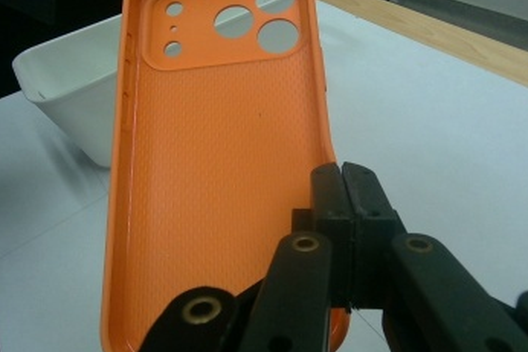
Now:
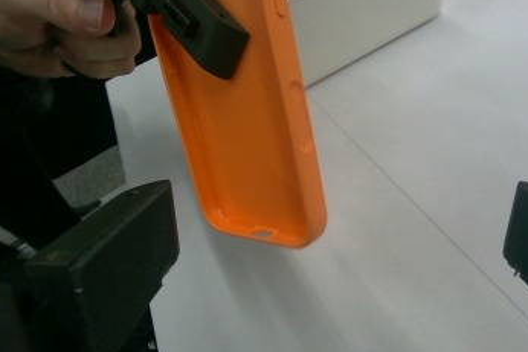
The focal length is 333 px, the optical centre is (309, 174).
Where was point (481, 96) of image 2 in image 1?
[337, 138]
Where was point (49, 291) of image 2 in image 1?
on the gripper
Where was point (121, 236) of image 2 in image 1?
on the gripper
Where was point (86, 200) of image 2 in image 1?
out of view
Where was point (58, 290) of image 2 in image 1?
on the gripper
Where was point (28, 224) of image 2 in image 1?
out of view
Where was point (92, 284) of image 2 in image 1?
on the gripper
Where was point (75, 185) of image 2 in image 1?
out of view
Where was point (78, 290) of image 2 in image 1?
on the gripper
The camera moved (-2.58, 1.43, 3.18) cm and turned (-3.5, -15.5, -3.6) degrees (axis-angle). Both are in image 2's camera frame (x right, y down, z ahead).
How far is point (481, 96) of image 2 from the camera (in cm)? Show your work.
In image 1: (337, 138)
Lens distortion: small
With the camera's turn undone = (337, 138) rotated by (3.5, 15.5, 3.6) degrees = (436, 119)
Parallax in x = 436 - 481 = -45 px
Pixels from centre = 436 - 309 = 127 px
Depth = (focal length * move right - pixels from centre * move ahead) / parallax = (333 * (-2.58) - 127 * 3.18) / (-45) = (-859.14 - 403.86) / (-45) = -1263 / (-45) = 28.1 cm
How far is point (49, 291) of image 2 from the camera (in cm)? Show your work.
In image 1: it moves with the camera, so can't triangulate
Depth by eye: about 5.3 cm
